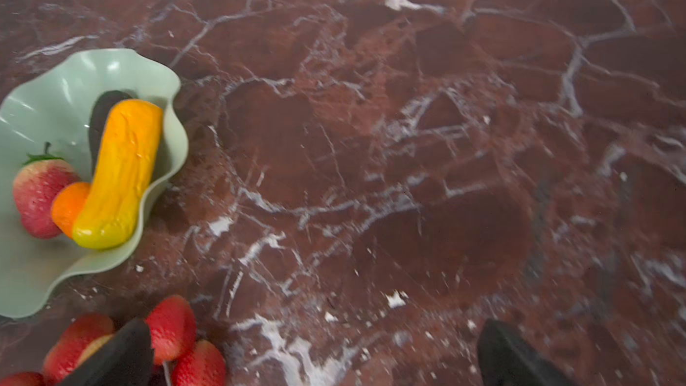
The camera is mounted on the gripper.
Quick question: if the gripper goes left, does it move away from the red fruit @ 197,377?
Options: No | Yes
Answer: No
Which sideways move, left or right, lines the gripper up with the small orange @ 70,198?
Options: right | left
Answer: left
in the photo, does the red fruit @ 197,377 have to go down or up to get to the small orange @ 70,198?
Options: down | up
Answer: up
